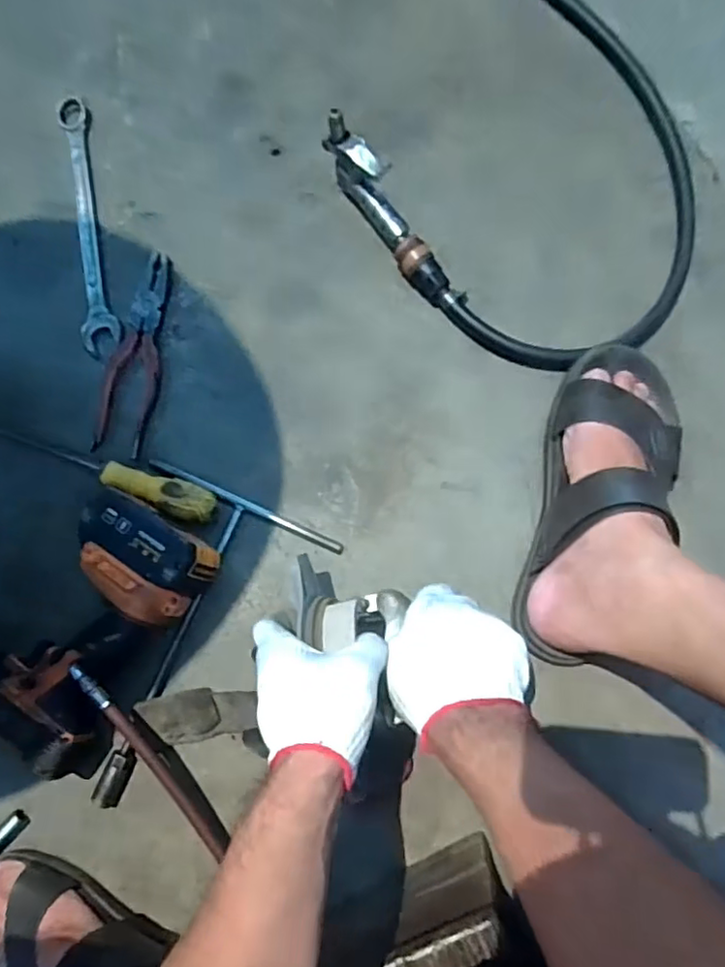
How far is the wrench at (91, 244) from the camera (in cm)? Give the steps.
Edges: (76, 97), (105, 356)
Actual size across the line of sight ~ 25.3 cm
Size in the image = sqrt((105 - 76)**2 + (356 - 97)**2) = 261 px
Focal length ~ 620 px
Distance from the camera = focal length * actual size / size in the image = 620 * 25.3 / 261 = 60.1 cm
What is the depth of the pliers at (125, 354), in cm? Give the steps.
Edges: (173, 270), (130, 459)
Actual size across the line of sight ~ 18.1 cm
Size in the image = sqrt((173 - 130)**2 + (459 - 270)**2) = 194 px
Distance from the camera = focal length * actual size / size in the image = 620 * 18.1 / 194 = 57.8 cm
